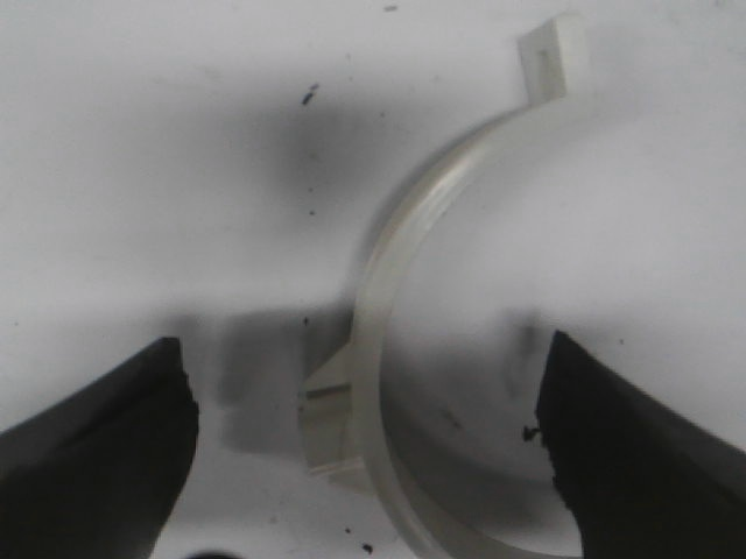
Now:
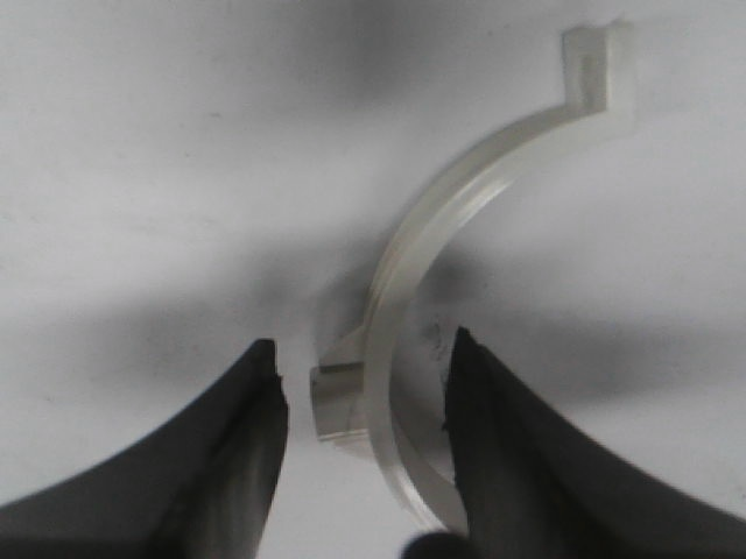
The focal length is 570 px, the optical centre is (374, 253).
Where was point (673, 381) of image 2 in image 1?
out of view
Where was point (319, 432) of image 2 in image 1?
moved
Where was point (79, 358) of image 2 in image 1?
out of view
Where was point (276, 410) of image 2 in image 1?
on the gripper
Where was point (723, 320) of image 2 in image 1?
out of view
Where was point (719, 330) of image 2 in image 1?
out of view
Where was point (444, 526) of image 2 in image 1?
out of view
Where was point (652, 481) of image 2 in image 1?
on the gripper
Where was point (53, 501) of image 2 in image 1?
on the gripper
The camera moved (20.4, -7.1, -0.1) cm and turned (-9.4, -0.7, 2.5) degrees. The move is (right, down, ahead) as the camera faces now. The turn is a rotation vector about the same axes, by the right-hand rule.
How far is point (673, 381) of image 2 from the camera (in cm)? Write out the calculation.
Match in image 1: out of view, so can't triangulate
Depth ≈ 14.9 cm
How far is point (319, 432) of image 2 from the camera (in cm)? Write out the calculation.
Match in image 1: it moved, so can't triangulate
Depth ≈ 13.1 cm
